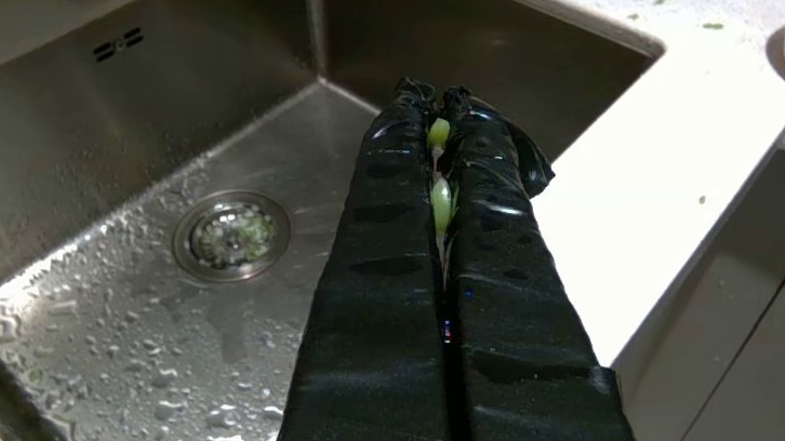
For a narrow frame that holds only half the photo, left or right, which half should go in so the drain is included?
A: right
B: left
B: left
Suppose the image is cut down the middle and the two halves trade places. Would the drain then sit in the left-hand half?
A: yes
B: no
B: no
